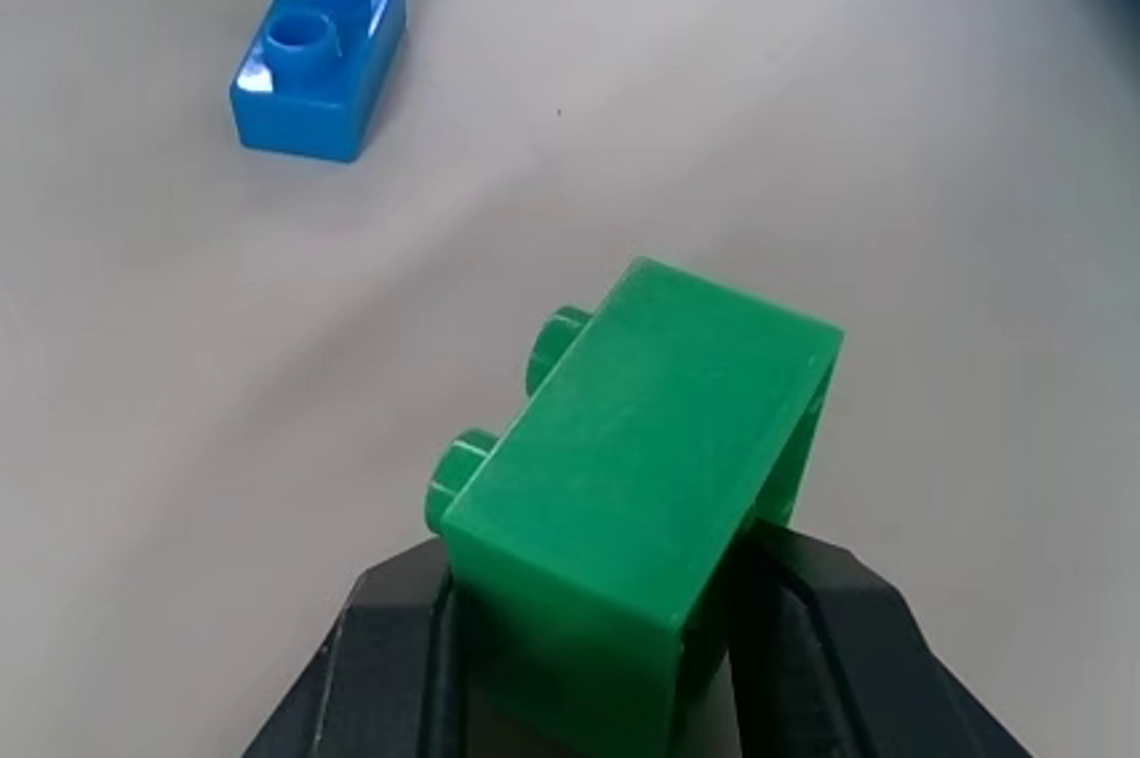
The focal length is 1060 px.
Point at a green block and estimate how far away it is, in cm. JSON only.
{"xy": [639, 497], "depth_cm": 8.1}
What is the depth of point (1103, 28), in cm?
16.6
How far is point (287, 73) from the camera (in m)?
0.136
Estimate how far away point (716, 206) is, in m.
0.142
